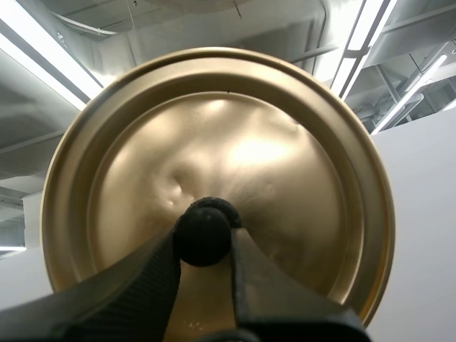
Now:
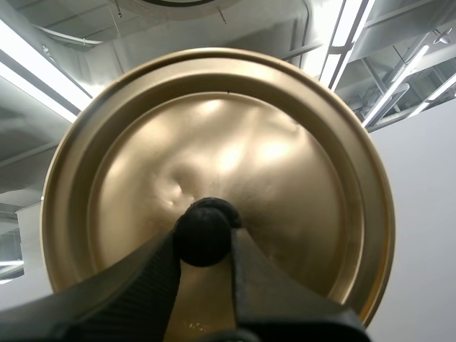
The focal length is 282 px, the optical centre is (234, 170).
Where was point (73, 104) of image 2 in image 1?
[85, 93]
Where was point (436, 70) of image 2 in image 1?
[452, 82]
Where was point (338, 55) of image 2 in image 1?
[354, 59]
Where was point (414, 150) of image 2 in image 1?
[433, 150]
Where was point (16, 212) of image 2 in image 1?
[22, 199]
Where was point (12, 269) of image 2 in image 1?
[14, 255]
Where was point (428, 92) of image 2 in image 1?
[442, 104]
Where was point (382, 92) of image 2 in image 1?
[395, 101]
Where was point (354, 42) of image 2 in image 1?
[370, 46]
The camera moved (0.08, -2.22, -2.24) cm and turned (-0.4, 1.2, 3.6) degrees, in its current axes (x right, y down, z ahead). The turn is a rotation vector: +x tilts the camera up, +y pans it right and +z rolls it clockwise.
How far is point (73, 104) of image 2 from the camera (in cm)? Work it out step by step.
Same point in image 1: (85, 93)
Lens distortion: small
With the camera's turn undone = (85, 93) rotated by (0.4, -1.2, -3.6) degrees = (72, 100)
Shift in y = 100 - 104 = -4 px, too small to triangulate
Depth by eye ≈ 181.7 cm
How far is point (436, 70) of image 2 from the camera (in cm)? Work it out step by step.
Same point in image 1: (452, 82)
Lens distortion: small
With the camera's turn undone = (452, 82) rotated by (0.4, -1.2, -3.6) degrees = (437, 68)
Shift in y = 68 - 70 = -2 px, too small to triangulate
Depth by eye ≈ 420.3 cm
